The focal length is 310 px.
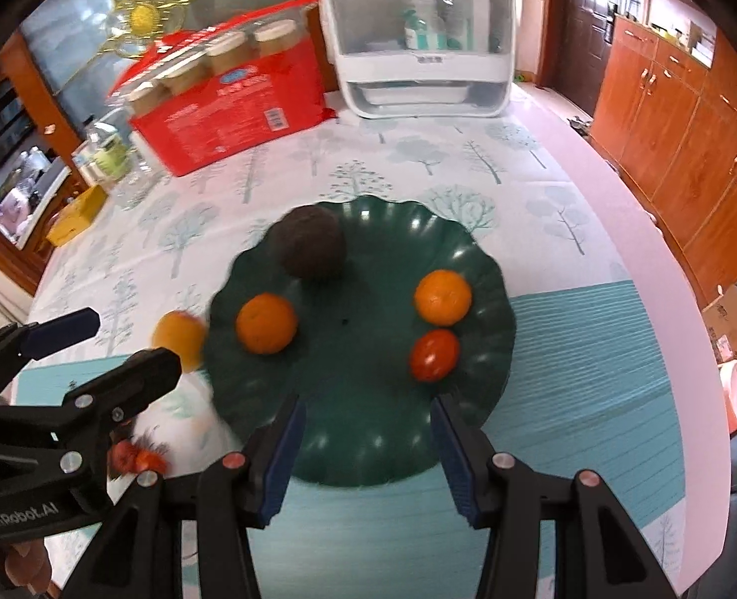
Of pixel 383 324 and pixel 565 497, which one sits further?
pixel 383 324

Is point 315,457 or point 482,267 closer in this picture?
point 315,457

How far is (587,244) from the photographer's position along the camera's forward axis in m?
0.255

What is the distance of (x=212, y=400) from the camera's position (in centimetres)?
19.4

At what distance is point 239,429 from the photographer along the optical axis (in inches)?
7.32

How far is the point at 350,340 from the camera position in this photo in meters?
0.228

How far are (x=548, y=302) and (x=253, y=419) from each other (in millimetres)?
253

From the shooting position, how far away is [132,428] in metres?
0.216

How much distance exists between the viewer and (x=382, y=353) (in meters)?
0.219

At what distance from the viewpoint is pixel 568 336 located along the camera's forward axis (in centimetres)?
21.2

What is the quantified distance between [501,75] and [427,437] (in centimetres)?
45.0

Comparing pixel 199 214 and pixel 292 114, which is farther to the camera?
pixel 292 114

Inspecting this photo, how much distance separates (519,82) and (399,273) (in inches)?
121.66

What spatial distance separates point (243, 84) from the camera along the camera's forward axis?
315mm

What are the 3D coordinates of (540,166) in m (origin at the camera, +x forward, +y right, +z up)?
(0.320, 0.219, 0.174)

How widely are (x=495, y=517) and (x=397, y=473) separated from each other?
0.113 m

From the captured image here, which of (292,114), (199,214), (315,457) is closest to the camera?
(315,457)

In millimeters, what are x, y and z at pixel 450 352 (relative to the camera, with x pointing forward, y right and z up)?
(188, 53, -34)

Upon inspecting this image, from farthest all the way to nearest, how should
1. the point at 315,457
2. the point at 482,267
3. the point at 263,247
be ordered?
the point at 263,247
the point at 482,267
the point at 315,457

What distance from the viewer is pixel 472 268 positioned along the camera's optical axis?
0.231 meters

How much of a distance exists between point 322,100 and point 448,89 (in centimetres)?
19.2

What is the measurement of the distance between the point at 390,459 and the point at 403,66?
0.431 m

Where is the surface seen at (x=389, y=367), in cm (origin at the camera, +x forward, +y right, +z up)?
(21.4, 1.5, -4.9)
